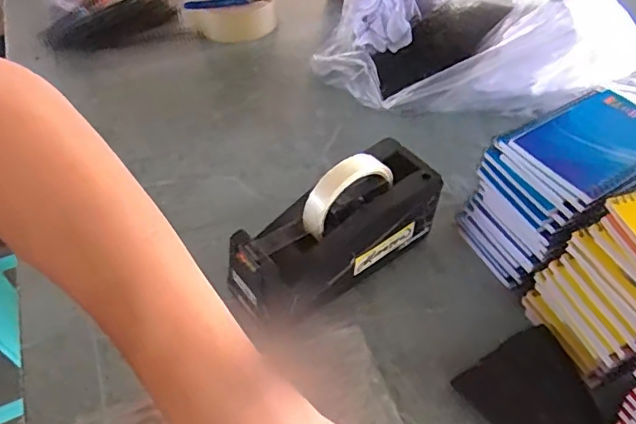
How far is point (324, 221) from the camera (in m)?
0.449
